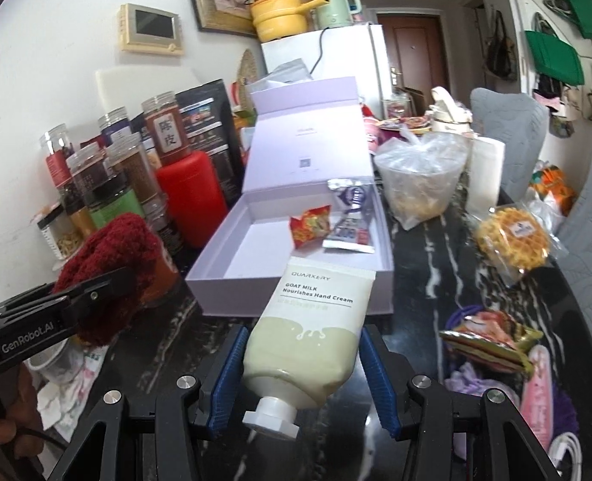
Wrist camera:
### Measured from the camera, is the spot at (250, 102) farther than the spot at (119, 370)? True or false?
true

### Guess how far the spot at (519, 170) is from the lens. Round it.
It's roughly 18 inches from the lens.

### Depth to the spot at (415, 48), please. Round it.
It's roughly 106 inches from the lens.

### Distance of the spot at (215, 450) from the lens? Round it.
It's roughly 6 inches from the lens.

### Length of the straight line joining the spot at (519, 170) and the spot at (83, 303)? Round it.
About 31 inches.

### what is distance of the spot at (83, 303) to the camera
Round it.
Depth: 4 inches.

